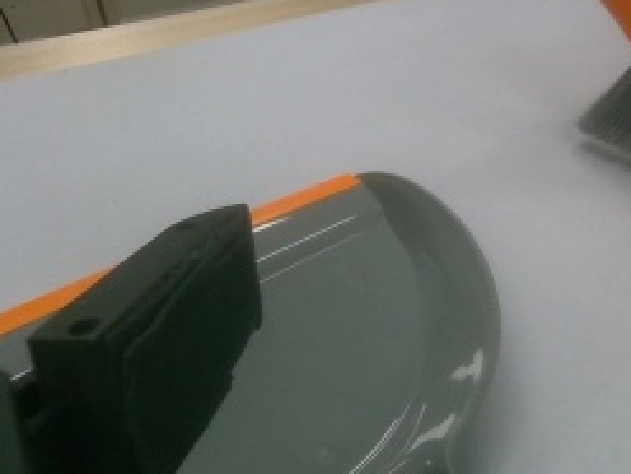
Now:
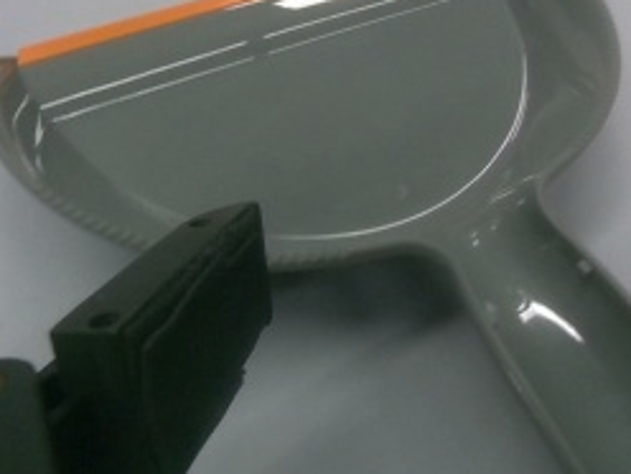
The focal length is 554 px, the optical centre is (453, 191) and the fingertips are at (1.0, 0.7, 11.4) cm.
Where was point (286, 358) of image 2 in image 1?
out of view
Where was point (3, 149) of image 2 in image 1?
out of view
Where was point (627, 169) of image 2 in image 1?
[520, 388]
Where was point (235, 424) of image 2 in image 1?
out of view
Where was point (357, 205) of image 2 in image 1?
out of view
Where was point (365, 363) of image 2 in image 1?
out of view
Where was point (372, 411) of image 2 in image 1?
out of view
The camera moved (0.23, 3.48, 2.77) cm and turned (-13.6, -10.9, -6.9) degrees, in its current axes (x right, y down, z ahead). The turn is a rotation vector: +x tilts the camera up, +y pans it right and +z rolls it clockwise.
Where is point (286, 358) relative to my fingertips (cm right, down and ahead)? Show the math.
Same point in image 1: out of view, so can't triangulate
Depth ~ 13.2 cm
Right of the camera = (x - centre x) * depth / focal length = (286 - 453) * 13.2 / 554 = -4.0 cm
Down from the camera = (y - centre y) * depth / focal length = (358 - 191) * 13.2 / 554 = 4.0 cm
Offset = (right, down, depth) - fingertips = (-4.0, 4.0, 13.2) - (1.0, 0.7, 11.4) = (-5.0, 3.3, 1.8) cm
Between the fingers? no
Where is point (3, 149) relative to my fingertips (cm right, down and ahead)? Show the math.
Same point in image 1: out of view, so can't triangulate
Depth ~ 15.5 cm
Right of the camera = (x - centre x) * depth / focal length = (3 - 453) * 15.5 / 554 = -12.6 cm
Down from the camera = (y - centre y) * depth / focal length = (149 - 191) * 15.5 / 554 = -1.2 cm
Offset = (right, down, depth) - fingertips = (-12.6, -1.2, 15.5) - (1.0, 0.7, 11.4) = (-13.6, -1.9, 4.1) cm
Between the fingers? no
